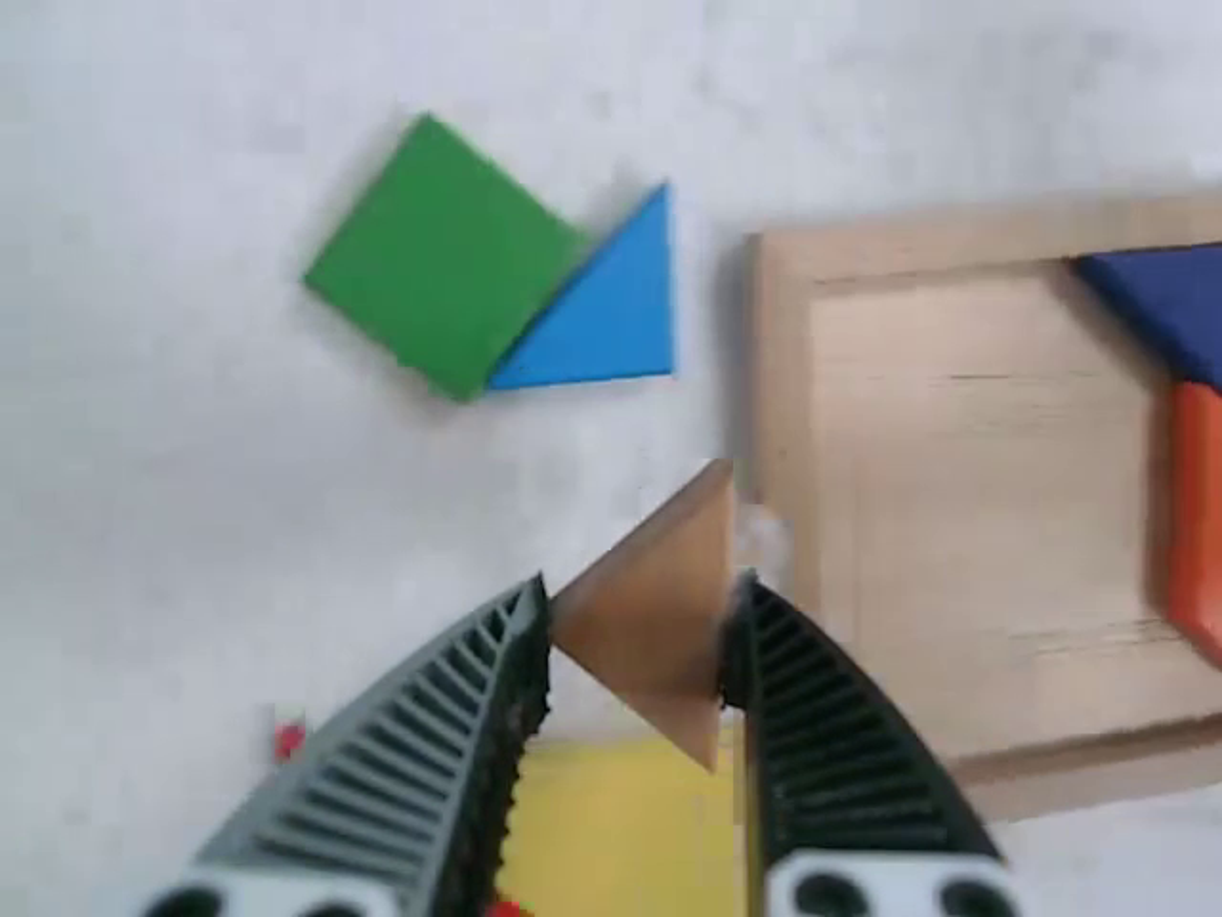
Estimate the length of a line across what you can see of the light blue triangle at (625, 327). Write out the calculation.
Physical size ≈ 2.4 cm
Endpoints: (572, 280), (670, 368)
Size in pixels = sqrt((670 - 572)^2 + (368 - 280)^2) = 132 px
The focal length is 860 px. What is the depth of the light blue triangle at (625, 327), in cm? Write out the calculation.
Distance from the camera = focal length * physical size / size in pixels = 860 * 2.4 / 132 = 15.6 cm
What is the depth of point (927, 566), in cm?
17.5
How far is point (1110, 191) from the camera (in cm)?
17.1
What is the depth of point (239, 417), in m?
0.159
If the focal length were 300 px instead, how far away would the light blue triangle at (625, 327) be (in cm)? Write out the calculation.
Distance from the camera = focal length * physical size / size in pixels = 300 * 2.4 / 132 = 5.5 cm
